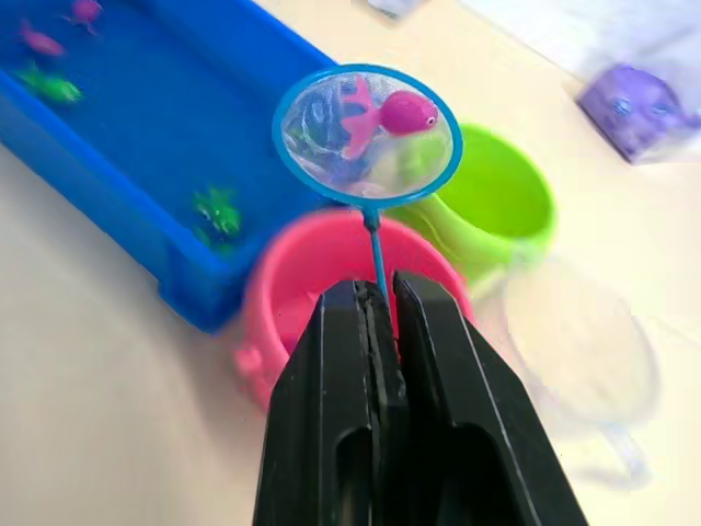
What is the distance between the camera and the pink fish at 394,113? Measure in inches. 7.4 in
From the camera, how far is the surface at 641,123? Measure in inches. 22.7 in
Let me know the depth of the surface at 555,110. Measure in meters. 0.582 m
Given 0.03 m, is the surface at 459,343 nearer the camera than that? nope
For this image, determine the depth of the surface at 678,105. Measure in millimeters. 591 mm
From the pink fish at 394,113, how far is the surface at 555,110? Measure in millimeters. 496 mm
